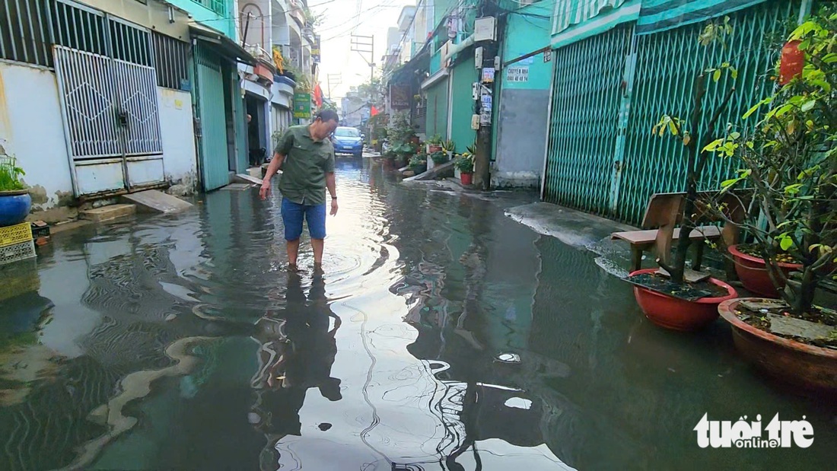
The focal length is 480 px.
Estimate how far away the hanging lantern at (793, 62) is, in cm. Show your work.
Endpoints: (792, 40), (788, 83)
Actual size ≈ 29.5 cm
Size in the image = √((792 − 788)² + (83 − 40)²) = 43 px
Distance = focal length × actual size / size in the image = 480 × 29.5 / 43 = 329.3 cm
